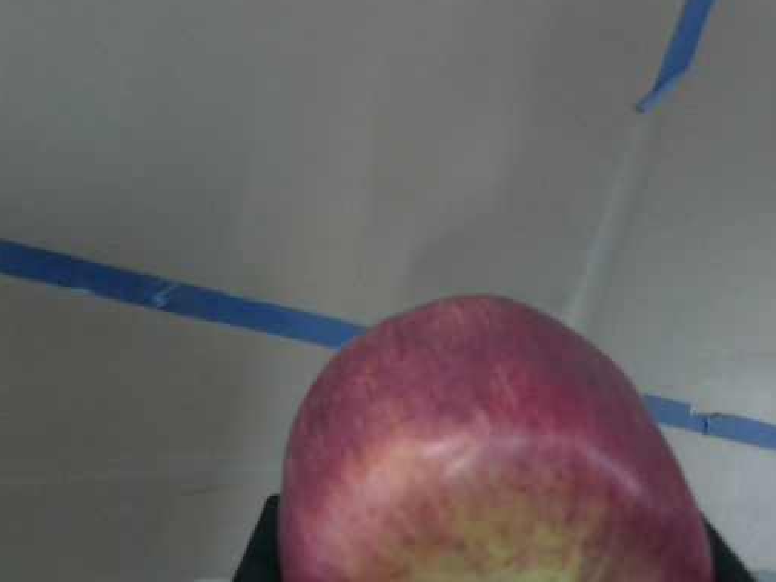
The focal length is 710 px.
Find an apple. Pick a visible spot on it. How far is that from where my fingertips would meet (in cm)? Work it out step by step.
Where the fingertips would meet: at (474, 520), depth ≈ 16.0 cm
Apple: at (481, 478), depth ≈ 11.5 cm
Ahead = object depth - fingertip depth = 11.5 - 16.0 = -4.5 cm
Right of the fingertips ≈ -0.2 cm
Down from the fingertips ≈ -2.3 cm
Distance = sqrt(ahead^2 + right^2 + down^2) = sqrt((-4.5)^2 + (-0.2)^2 + (-2.3)^2) = 5.1 cm
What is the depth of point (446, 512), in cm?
11.4
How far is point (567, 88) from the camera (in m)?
0.235
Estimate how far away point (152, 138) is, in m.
0.212
